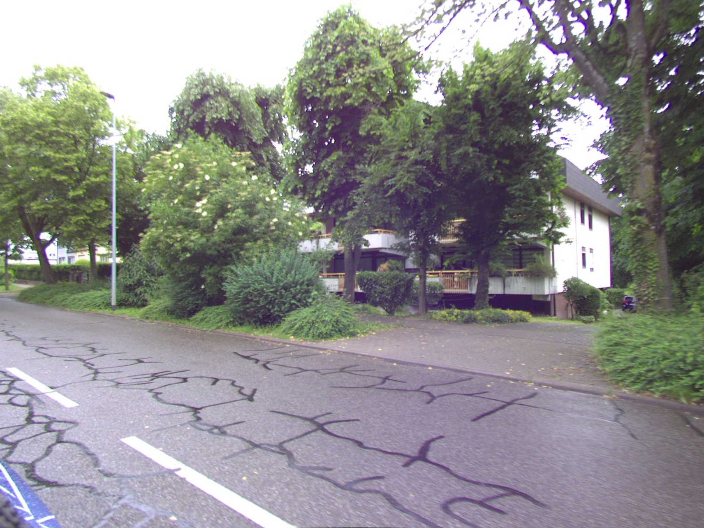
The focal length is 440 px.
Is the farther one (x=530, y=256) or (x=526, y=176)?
(x=530, y=256)

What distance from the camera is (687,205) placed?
9.35 metres

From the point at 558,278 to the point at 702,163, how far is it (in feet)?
38.8

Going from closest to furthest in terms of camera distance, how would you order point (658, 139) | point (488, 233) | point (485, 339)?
1. point (658, 139)
2. point (485, 339)
3. point (488, 233)

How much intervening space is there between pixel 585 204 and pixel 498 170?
19.2m

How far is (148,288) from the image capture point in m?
18.6

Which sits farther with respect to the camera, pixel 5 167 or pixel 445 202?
pixel 5 167

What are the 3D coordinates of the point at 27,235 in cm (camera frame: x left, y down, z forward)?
(2267, -193, 3111)

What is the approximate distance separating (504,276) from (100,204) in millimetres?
19475

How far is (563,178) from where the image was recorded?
49.9 ft

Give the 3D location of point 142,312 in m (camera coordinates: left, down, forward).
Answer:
(8.19, 1.86, 17.33)

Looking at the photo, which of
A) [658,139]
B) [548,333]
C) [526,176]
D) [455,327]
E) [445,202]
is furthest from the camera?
[445,202]

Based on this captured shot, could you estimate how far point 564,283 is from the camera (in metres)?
22.2

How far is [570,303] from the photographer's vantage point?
1022 inches

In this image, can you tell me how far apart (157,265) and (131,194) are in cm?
573

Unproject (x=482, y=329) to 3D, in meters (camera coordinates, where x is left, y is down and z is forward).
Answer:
(-3.52, 1.71, 11.70)

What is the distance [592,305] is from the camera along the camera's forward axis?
22090 millimetres

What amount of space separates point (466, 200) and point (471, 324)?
4.26 m

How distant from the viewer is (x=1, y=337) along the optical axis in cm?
1036

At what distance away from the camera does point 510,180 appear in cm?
1337

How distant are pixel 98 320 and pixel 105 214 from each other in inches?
286

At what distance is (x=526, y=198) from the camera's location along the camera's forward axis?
43.5 ft

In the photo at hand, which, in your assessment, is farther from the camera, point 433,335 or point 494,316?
point 494,316
